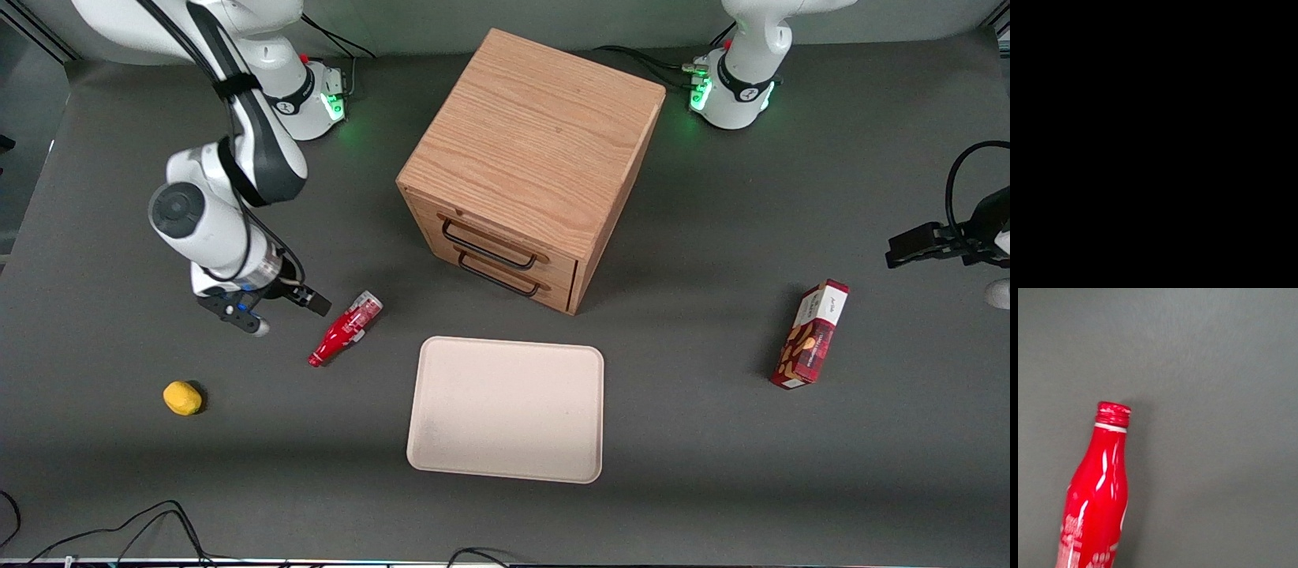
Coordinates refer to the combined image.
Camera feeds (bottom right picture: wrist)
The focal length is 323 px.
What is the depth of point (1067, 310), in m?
0.267
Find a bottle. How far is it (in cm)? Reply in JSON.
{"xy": [1092, 526], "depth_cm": 23.2}
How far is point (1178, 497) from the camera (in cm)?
28.5
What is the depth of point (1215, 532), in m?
0.289
